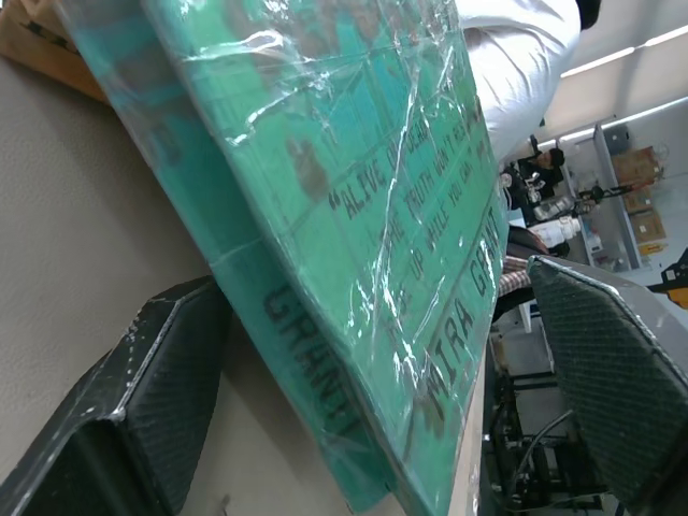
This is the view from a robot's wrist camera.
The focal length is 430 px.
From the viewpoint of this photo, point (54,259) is 3.1 inches away.
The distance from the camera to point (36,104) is 3.2 inches.
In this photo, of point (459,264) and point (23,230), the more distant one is point (459,264).
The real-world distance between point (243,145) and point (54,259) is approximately 1.8 inches.
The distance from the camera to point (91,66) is 2.6 inches.
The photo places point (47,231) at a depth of 3.1 inches.
